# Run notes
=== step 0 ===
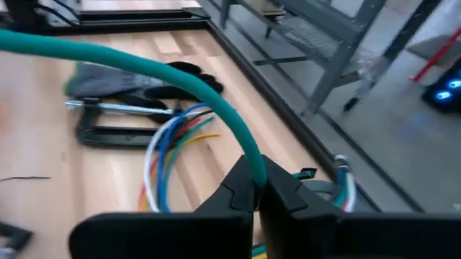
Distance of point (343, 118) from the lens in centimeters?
177.8 cm

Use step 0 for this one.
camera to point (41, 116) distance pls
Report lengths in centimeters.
33.1 cm

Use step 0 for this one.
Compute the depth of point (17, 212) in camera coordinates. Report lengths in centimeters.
24.2 cm

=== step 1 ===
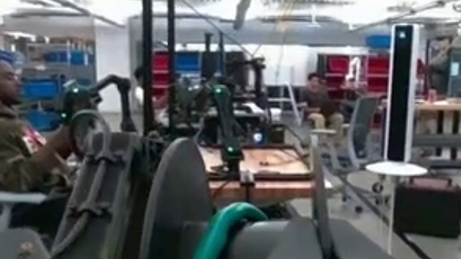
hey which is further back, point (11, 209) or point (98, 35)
Point (98, 35)

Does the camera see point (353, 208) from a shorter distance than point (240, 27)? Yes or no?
Yes

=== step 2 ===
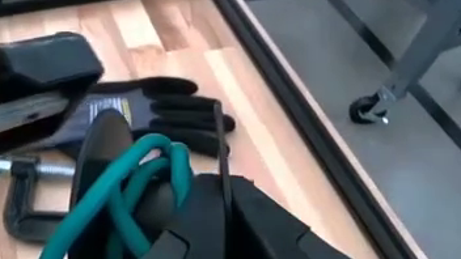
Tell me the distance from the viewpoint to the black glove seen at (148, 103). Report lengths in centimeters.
44.1 cm

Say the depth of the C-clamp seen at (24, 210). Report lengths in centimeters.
35.3 cm

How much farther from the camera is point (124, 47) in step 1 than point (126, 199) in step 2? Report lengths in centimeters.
585.1 cm

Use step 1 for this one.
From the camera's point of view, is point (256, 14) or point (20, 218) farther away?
Point (256, 14)

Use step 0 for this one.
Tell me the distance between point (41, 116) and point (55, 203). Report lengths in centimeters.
14.9 cm

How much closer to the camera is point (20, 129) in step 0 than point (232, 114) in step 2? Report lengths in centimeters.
16.9 cm

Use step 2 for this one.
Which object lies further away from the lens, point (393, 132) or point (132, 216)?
Point (393, 132)

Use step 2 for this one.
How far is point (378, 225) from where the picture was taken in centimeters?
40.6 cm

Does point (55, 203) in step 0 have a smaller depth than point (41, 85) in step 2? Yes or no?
No

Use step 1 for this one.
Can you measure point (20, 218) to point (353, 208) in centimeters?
327.3 cm

